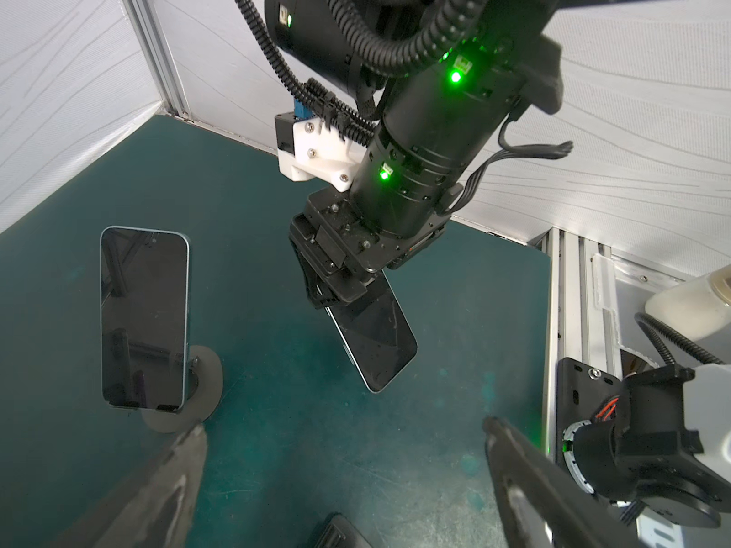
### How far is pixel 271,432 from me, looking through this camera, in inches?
12.3

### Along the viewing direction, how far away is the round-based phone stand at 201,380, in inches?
12.7

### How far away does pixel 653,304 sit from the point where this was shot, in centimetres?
43.5

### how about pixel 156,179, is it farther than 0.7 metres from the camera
no

